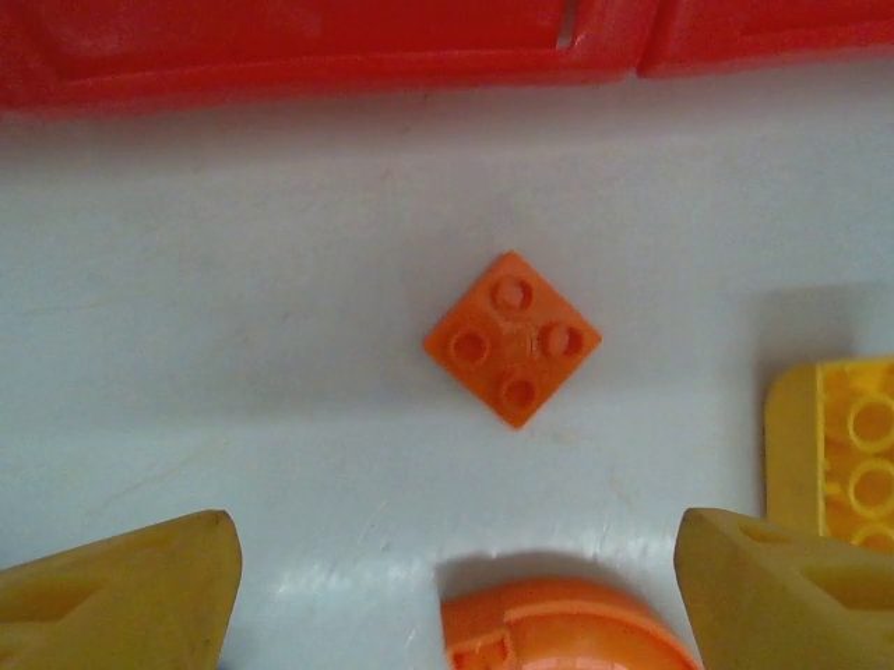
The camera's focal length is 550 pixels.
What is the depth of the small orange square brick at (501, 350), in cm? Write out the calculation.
Actual size ≈ 3.1 cm
Edges: (466, 388), (557, 292)
Apparent size = √((557 − 466)² + (388 − 292)²) = 132 px
Distance from the camera = focal length × actual size / apparent size = 550 × 3.1 / 132 = 12.9 cm
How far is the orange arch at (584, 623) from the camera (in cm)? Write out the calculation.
Actual size ≈ 5.8 cm
Edges: (442, 623), (664, 623)
Apparent size = 664 − 442 = 222 px
Distance from the camera = focal length × actual size / apparent size = 550 × 5.8 / 222 = 14.4 cm
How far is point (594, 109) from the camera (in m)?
0.136
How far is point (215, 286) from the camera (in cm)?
13.2
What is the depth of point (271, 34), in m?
0.095
